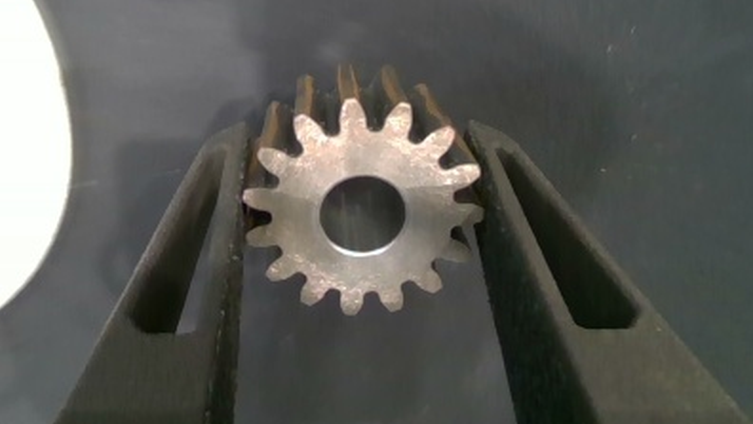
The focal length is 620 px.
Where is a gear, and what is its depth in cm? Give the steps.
Location: (385, 160)
Endpoints: (256, 159), (468, 222)
Size in the image = sqrt((468 - 256)^2 + (222 - 159)^2) = 221 px
True size ≈ 3.7 cm
Depth = focal length * true size / size in the image = 620 * 3.7 / 221 = 10.4 cm
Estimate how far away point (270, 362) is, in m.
0.17
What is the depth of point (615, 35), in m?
0.14
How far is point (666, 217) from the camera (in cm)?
15.3
